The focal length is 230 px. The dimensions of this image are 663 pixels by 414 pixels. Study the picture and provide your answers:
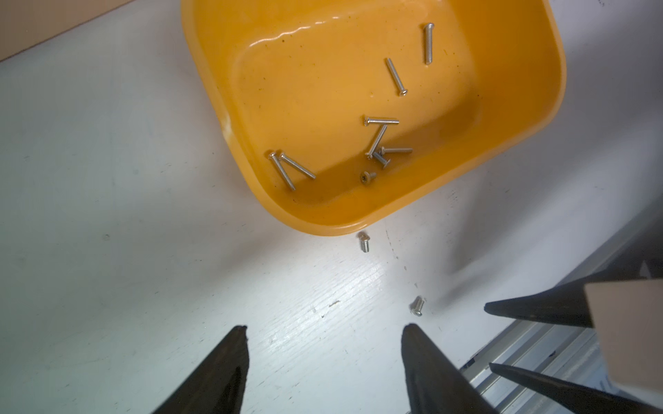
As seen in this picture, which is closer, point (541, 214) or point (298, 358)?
point (298, 358)

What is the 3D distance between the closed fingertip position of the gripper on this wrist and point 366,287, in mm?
113

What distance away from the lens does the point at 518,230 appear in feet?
0.79

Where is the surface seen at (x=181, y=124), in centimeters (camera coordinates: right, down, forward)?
(-10.8, -5.5, 17.1)

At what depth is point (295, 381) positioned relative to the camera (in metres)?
0.19

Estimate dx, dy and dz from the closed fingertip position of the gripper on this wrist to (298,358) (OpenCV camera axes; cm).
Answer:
(-2.4, 6.7, 9.2)

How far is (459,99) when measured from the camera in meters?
0.23

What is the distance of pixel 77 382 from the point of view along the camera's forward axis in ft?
0.51

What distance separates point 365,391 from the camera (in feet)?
0.65

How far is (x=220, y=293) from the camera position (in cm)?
17.5

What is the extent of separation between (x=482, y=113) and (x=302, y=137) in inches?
7.02

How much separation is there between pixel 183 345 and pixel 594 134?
0.46 metres

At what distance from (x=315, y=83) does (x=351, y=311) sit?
18.2 centimetres

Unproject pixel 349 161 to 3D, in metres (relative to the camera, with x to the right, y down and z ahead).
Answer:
(0.018, -0.034, 0.198)

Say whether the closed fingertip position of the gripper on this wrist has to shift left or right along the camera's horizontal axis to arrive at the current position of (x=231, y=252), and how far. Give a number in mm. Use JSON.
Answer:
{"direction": "left", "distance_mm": 74}

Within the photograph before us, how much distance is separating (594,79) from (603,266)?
0.20 m

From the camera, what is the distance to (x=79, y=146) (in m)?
0.16

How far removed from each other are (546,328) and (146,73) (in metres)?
0.43

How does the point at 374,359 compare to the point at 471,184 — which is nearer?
the point at 374,359

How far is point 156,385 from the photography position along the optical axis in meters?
0.17

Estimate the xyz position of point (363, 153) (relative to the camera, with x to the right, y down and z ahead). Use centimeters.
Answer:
(3.1, -4.1, 20.1)

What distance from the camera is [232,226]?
0.18 m

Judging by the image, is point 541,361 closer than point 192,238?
No

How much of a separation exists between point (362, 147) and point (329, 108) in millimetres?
41

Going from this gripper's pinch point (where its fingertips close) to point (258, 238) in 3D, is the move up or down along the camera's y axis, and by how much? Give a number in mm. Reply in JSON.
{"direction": "up", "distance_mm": 25}
